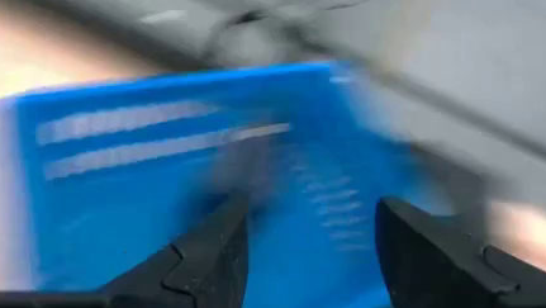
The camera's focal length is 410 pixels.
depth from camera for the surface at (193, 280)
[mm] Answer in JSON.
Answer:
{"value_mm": 62}
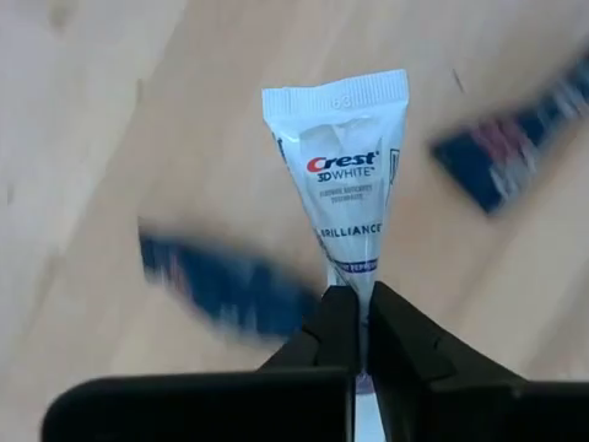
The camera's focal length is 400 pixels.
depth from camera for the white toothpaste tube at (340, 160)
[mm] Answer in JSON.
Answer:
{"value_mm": 104}
